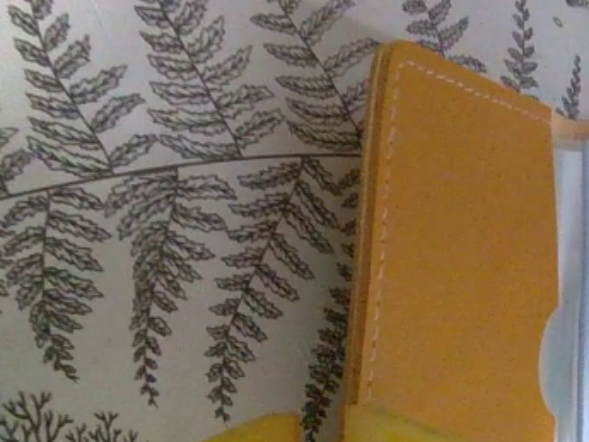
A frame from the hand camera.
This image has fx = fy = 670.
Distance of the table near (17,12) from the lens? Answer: 9.3 cm.
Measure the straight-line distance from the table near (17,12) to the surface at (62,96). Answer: 1.3 cm.
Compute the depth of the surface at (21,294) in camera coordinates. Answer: 9.2 cm.
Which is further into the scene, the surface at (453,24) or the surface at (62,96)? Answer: The surface at (453,24).
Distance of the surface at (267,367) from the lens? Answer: 11.1 cm.
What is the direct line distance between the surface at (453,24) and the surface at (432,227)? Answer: 5.2 cm.
